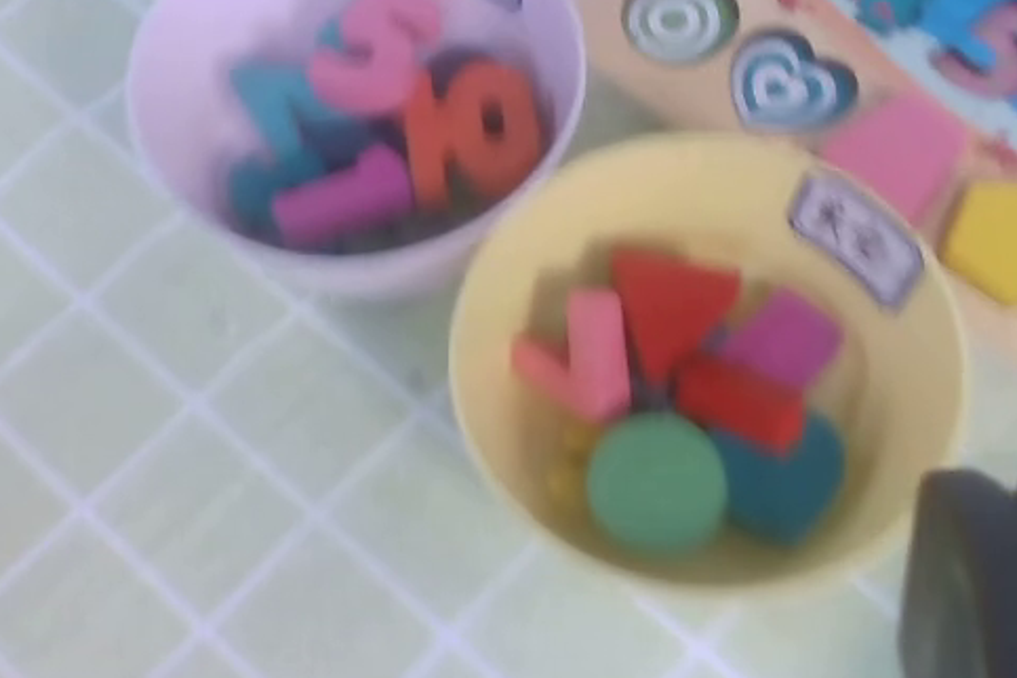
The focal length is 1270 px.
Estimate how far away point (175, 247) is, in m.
0.37
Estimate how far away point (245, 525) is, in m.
0.33
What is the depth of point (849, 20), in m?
0.39
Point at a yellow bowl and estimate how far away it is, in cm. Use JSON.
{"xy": [723, 198], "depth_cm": 34.0}
